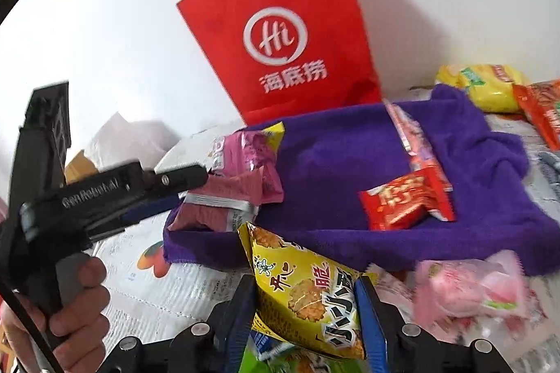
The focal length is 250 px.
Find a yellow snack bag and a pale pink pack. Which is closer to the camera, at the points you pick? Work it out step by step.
Yellow snack bag: at (305, 291), depth ≈ 10.0 cm
Pale pink pack: at (472, 291), depth ≈ 12.2 cm
Compare the depths: 10.0 < 12.2
Closer to the camera: yellow snack bag
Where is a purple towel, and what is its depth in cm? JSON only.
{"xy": [342, 168], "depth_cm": 26.9}
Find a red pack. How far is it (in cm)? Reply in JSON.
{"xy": [407, 199], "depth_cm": 18.4}
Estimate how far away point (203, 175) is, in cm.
17.2
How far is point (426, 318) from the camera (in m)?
0.126
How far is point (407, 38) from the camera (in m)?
0.320
